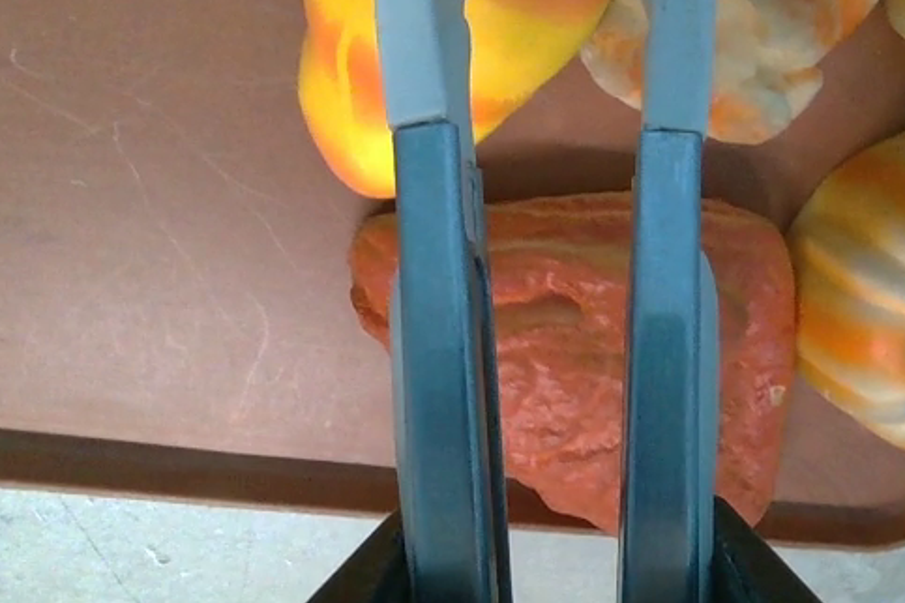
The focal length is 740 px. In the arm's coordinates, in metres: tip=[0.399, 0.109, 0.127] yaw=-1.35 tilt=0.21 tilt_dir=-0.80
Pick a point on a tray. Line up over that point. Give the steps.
Tray: at (158, 339)
Spot straight below the gripper: (562, 534)
Error right in the image: about -0.089 m
Error up in the image: about -0.018 m, ignoring height (the point only appears above the landing spot because of the viewpoint)
Image right, in the arm's axes = (cos(yaw), sin(yaw)) = (cos(-1.35), sin(-1.35)) = (0.219, -0.976)
Image up, in the arm's axes = (-sin(yaw), cos(yaw)) = (0.976, 0.219)
Move = error right * image right + error up * image up = -0.089 * (0.219, -0.976) + (-0.018) * (0.976, 0.219) = (-0.037, 0.083) m
Target = tip + move = (0.399, 0.109) + (-0.037, 0.083) = (0.362, 0.192) m
Distance to move = sqrt((-0.037)^2 + 0.083^2) = 0.091 m
Lined up already (within 0.02 m)? 0.091 >= 0.02, so no
